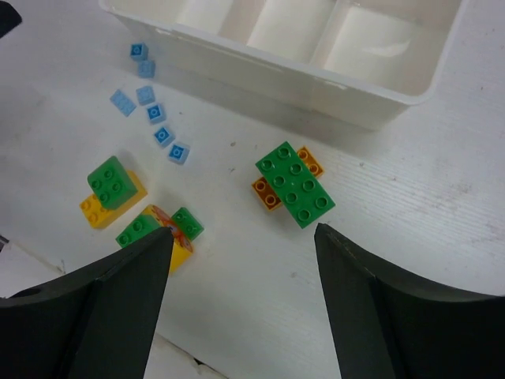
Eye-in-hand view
<question>Which side should I shove the light blue brick at (x=156, y=114) from, right or left, so it slides out of the frame across the closer side edge?</question>
<answer>Right.</answer>
<question>Seen from the wrist camera, if the arm fetches the light blue brick at (x=156, y=114) and brings it back to the gripper's starting point, is the trip back a move to the left?</question>
<answer>No.</answer>
